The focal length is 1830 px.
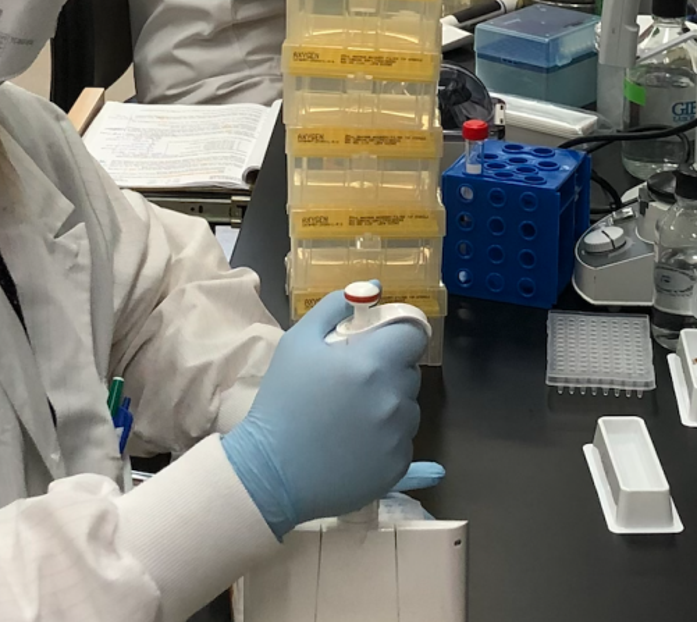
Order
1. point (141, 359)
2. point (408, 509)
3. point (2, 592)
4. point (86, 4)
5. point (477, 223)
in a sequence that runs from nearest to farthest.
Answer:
point (2, 592), point (408, 509), point (141, 359), point (477, 223), point (86, 4)

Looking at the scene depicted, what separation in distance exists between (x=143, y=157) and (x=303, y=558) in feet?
4.08

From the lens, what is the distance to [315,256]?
67.9 inches

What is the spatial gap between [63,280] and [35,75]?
3931 millimetres

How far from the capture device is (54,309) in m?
1.39

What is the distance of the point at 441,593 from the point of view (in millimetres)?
1102

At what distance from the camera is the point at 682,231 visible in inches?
73.3

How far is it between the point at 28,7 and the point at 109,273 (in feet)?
0.95

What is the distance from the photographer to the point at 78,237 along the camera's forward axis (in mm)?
1445

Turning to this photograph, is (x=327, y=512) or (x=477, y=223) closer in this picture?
(x=327, y=512)

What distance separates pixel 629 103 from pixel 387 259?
662 mm

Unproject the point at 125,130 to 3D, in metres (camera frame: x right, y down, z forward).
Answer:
(-0.29, -0.23, 2.38)

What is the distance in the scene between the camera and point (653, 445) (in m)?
1.57

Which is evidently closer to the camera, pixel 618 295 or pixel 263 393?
pixel 263 393

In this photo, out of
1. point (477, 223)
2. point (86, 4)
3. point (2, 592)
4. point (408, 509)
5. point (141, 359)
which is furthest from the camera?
point (86, 4)

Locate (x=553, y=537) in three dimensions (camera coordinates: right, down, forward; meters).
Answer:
(0.16, 0.18, 1.43)

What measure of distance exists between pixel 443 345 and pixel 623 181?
57 cm

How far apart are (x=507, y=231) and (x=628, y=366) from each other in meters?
0.22

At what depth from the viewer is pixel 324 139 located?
1.69 metres

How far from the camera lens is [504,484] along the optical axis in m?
1.52

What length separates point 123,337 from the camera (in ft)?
5.21

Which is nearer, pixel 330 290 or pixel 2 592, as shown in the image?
pixel 2 592

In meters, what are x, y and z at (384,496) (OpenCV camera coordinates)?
(0.02, 0.12, 1.22)
